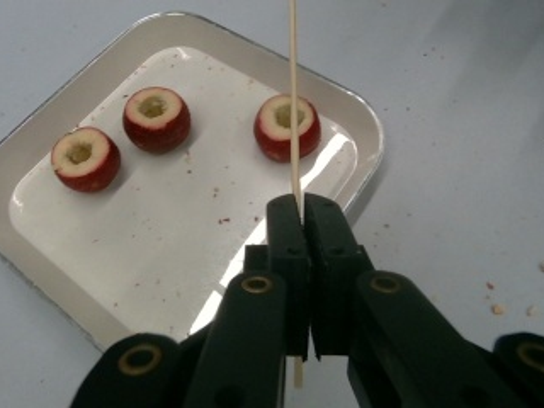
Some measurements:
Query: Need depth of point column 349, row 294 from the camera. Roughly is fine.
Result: It's about 3 inches away.
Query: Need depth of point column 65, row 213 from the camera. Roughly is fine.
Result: It's about 7 inches away.
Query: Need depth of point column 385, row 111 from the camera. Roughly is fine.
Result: It's about 8 inches away.
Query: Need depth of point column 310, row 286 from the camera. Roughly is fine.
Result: It's about 3 inches away.
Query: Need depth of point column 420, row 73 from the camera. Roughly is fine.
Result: It's about 8 inches away.
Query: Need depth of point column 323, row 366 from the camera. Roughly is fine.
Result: It's about 6 inches away.
